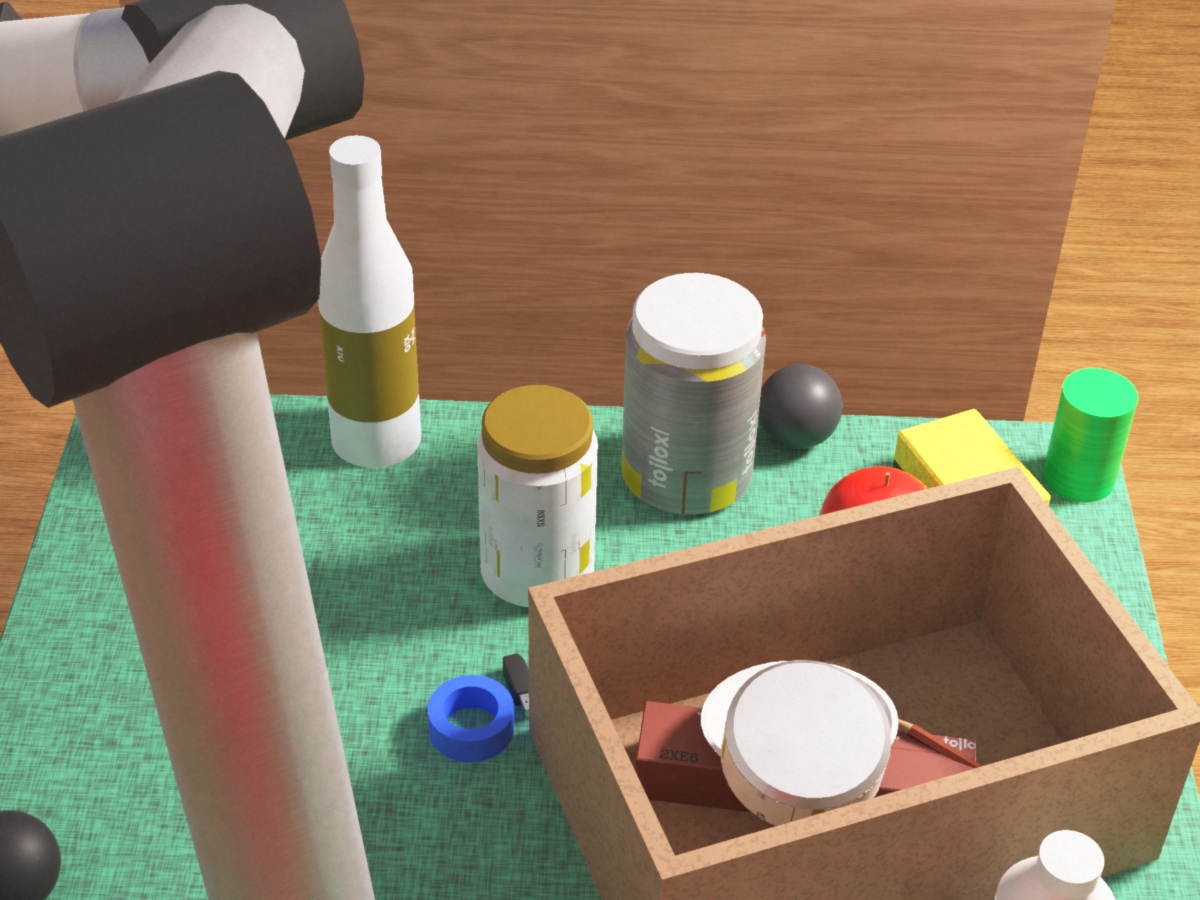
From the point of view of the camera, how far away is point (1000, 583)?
1.200 m

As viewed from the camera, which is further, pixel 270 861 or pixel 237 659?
pixel 270 861

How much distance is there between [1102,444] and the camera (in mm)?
1285

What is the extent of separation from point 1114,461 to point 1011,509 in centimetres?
16.8

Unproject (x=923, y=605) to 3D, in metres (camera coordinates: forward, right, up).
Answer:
(1.206, 0.194, -0.093)

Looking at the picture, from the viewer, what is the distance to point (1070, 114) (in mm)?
1521

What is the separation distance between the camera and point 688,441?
1253 mm

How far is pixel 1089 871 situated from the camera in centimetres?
94.5

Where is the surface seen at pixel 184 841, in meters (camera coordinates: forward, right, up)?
(1.107, -0.229, -0.215)

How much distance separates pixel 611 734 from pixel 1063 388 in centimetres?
43.9

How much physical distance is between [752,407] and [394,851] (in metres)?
0.358

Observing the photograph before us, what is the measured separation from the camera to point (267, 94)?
79.4 cm

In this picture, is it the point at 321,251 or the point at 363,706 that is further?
the point at 321,251

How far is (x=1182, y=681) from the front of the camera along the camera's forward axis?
224.1 centimetres

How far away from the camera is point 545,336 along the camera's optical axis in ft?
5.528

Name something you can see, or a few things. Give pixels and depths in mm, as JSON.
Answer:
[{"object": "bottle", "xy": [367, 318], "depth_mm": 1245}, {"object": "can", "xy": [804, 741], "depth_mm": 1018}]

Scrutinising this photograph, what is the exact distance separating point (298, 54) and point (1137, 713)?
0.556m

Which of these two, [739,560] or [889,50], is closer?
[739,560]
